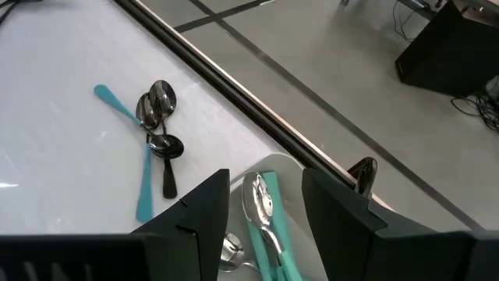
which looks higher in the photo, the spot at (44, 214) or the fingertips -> the fingertips
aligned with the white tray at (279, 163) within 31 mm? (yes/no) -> no
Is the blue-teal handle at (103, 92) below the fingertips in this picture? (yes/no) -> no
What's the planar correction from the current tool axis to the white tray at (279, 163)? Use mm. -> 21 mm right / 65 mm down
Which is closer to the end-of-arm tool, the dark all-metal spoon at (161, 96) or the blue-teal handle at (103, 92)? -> the dark all-metal spoon
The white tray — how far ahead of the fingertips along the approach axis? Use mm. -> 153 mm
